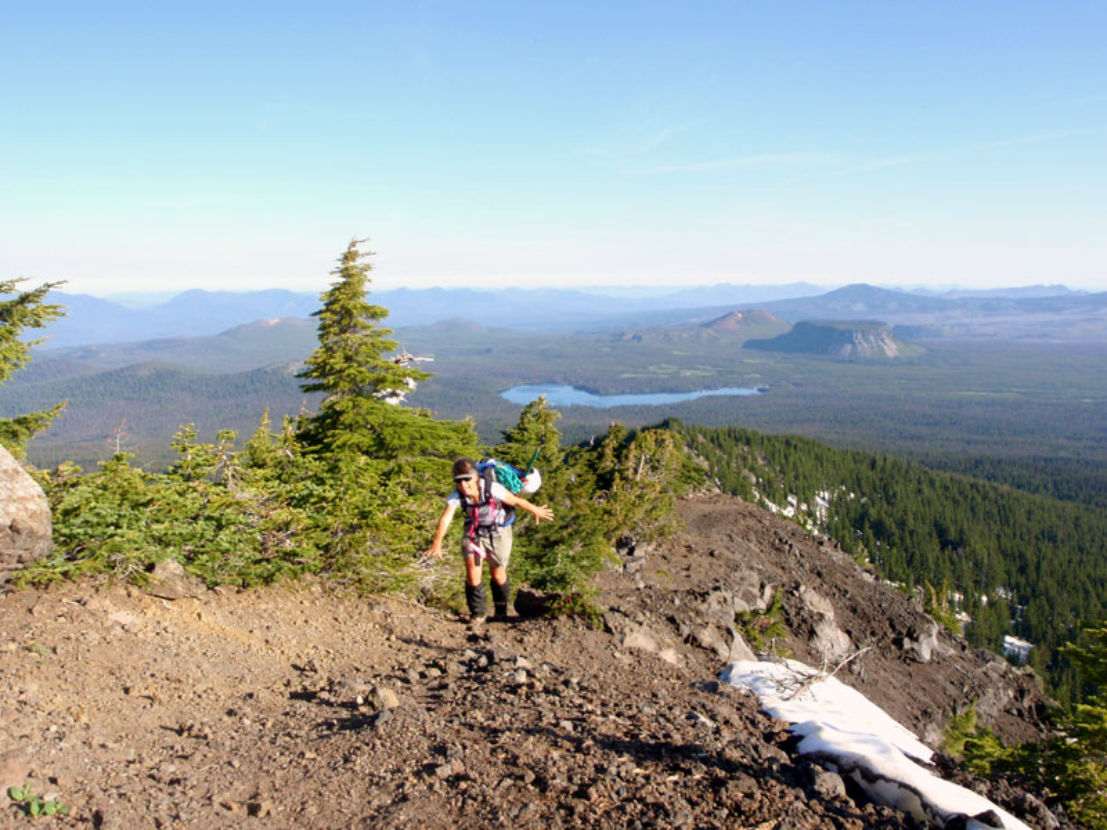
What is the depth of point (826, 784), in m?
5.502
